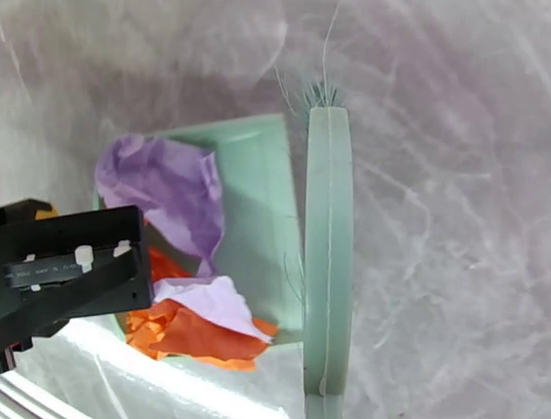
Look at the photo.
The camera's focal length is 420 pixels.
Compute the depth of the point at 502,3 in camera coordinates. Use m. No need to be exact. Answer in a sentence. In camera coordinates, the point at 502,3 has a depth of 0.33 metres.
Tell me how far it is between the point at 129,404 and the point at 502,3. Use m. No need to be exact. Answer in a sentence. The estimated distance from the point at 502,3 to the point at 129,404 is 0.51 metres.
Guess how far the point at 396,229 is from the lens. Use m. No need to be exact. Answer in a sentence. The distance between the lens and the point at 396,229 is 0.32 metres.
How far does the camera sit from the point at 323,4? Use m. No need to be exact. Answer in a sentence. The distance from the camera to the point at 323,4 is 0.33 metres.
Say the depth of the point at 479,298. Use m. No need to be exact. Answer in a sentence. The point at 479,298 is at a depth of 0.32 metres.
